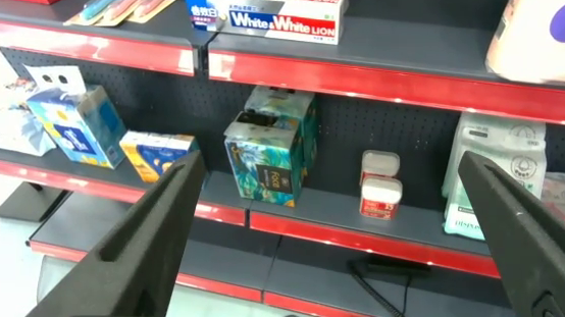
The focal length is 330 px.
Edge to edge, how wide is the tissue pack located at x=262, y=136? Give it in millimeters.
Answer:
about 151mm
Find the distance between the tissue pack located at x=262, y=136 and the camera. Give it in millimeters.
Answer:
about 622mm
